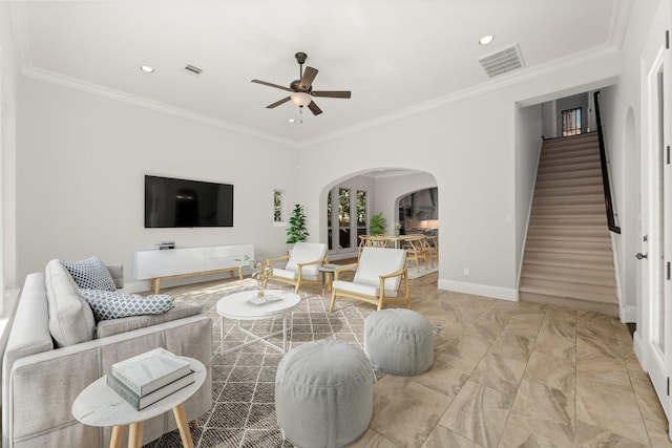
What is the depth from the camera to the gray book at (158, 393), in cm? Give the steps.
Opposite edges: (106, 382), (195, 380)
Real size parallel to the image plane ≈ 35.2 cm
Size in pixels = √((195 − 106)² + (382 − 380)²) = 89 px
Focal length ≈ 290 px
Depth = focal length × real size ÷ size in pixels = 290 × 35.2 ÷ 89 = 114.7 cm
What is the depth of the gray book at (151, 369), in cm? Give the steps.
Opposite edges: (121, 383), (183, 358)
Real size parallel to the image plane ≈ 27.4 cm
Size in pixels = √((183 − 121)² + (383 − 358)²) = 67 px
Depth = focal length × real size ÷ size in pixels = 290 × 27.4 ÷ 67 = 118.6 cm
